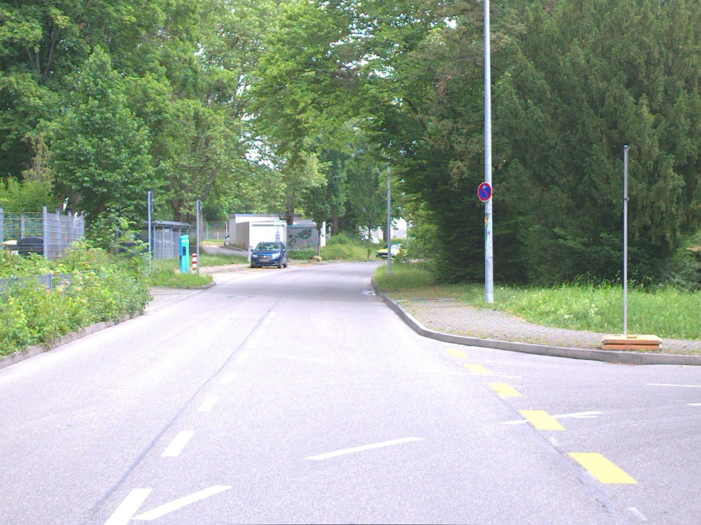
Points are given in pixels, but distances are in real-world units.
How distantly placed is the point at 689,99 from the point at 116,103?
28842 mm

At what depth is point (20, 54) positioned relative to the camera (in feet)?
211

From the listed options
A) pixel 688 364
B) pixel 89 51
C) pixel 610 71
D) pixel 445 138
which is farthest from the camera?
pixel 89 51

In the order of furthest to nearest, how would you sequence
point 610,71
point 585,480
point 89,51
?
1. point 89,51
2. point 610,71
3. point 585,480

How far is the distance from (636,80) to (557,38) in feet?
9.24

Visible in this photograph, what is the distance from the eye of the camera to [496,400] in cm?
1578

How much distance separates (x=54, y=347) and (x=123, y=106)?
36.9 meters

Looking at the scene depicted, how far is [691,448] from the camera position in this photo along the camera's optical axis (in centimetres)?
1195

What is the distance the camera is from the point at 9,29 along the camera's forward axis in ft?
211

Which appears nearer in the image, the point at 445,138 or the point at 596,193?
the point at 596,193

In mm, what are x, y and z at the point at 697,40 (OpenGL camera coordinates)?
(7809, 4968, -33800)

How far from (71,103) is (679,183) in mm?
39029

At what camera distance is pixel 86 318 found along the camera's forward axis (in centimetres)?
2364

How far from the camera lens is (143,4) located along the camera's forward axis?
77.3 meters

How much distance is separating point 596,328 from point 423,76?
1888 cm

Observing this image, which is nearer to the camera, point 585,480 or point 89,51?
point 585,480

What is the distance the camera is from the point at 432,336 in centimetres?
2661

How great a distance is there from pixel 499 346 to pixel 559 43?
13857 millimetres

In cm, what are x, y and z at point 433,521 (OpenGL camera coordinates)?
(47, -147, -855)

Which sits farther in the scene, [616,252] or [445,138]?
[445,138]

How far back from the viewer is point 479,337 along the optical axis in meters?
24.6

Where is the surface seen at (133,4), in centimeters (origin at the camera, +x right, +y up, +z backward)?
(-1039, 1233, -7186)

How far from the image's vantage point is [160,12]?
7803cm
